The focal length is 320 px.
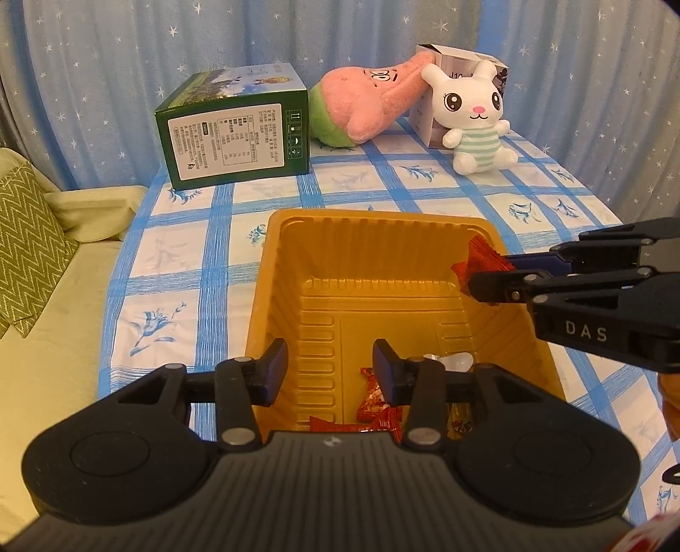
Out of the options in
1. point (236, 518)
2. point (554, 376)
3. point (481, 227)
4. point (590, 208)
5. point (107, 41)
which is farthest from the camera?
point (107, 41)

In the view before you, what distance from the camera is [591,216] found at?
1.363 ft

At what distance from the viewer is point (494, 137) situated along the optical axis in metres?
0.423

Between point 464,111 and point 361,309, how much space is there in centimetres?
34.1

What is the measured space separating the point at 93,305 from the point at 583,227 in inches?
42.94

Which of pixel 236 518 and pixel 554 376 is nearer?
pixel 236 518

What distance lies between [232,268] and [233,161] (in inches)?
6.82

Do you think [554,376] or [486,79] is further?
[486,79]

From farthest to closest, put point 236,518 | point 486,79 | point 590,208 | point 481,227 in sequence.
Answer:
point 590,208
point 486,79
point 481,227
point 236,518

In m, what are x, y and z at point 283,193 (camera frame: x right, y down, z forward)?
(-0.064, -0.100, 0.411)

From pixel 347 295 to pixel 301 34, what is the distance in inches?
24.50

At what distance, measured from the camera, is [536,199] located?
43.1 centimetres

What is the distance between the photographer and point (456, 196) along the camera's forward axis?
419 mm

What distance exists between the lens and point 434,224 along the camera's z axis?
0.281 m

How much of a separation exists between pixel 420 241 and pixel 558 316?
0.188m

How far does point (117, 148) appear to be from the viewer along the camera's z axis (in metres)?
0.798

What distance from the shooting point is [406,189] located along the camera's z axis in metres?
0.426

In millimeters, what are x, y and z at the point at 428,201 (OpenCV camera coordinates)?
(131, -92, 408)

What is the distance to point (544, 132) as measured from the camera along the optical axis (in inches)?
26.58

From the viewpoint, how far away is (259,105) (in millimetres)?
357

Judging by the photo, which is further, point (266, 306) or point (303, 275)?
point (303, 275)

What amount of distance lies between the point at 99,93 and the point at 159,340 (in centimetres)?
89.0

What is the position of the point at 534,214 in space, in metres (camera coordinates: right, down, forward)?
(0.308, -0.083, 0.404)
